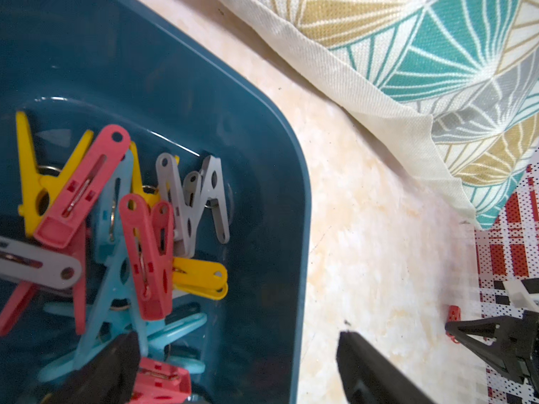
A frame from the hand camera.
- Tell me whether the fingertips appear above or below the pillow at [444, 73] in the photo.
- Below
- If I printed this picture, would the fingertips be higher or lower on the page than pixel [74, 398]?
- Higher
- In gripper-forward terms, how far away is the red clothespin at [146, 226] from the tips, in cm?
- 3.0 cm
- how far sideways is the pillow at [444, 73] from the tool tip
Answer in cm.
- 13.9 cm right
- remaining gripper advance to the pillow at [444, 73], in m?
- 0.118 m
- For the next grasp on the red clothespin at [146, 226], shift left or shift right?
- Left
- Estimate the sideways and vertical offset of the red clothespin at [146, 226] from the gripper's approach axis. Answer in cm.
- 4.0 cm left, 3.3 cm up
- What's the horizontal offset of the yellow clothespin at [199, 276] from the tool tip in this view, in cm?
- 2.0 cm left
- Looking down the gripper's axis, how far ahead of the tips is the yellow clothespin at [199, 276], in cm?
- 3.5 cm
